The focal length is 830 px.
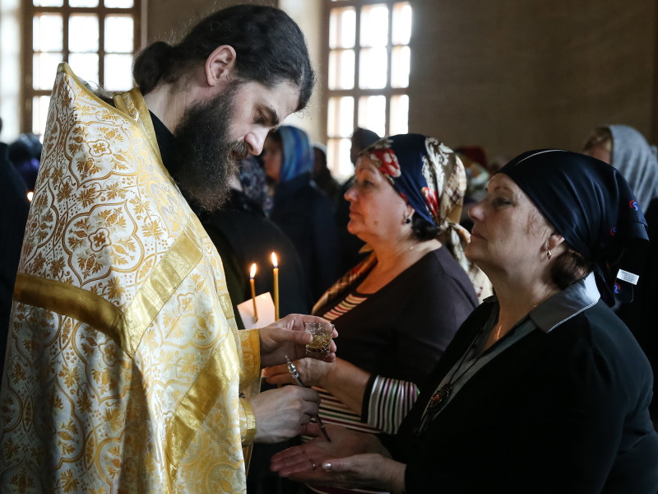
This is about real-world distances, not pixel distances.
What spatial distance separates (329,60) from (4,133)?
500cm

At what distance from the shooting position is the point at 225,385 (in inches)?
67.2

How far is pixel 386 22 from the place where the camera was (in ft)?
39.8

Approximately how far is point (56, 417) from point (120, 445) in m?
0.14

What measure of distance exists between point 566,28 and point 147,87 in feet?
29.1

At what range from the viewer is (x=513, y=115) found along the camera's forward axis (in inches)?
413

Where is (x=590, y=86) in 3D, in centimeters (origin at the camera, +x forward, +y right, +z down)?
(937, 296, -183)

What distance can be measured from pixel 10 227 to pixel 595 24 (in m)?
7.80

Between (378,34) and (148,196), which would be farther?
(378,34)

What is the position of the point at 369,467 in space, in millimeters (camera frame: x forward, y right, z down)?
(2080, 102, 550)

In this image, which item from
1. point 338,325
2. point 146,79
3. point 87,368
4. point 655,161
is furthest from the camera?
point 655,161

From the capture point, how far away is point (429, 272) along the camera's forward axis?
278 cm

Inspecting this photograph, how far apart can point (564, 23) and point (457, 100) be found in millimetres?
1663

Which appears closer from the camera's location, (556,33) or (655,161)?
(655,161)

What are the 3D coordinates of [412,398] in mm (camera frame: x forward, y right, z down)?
(2589, 260, 471)

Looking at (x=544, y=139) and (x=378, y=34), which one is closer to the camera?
(x=544, y=139)

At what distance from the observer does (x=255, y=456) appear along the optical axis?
2.95 metres

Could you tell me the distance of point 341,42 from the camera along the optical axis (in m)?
12.6

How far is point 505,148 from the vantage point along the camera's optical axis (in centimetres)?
1055

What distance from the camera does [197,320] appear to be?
1.71 metres

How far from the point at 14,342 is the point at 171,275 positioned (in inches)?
14.2

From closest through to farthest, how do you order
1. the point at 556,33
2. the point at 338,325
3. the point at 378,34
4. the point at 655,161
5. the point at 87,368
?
1. the point at 87,368
2. the point at 338,325
3. the point at 655,161
4. the point at 556,33
5. the point at 378,34

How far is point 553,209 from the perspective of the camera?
2092 millimetres
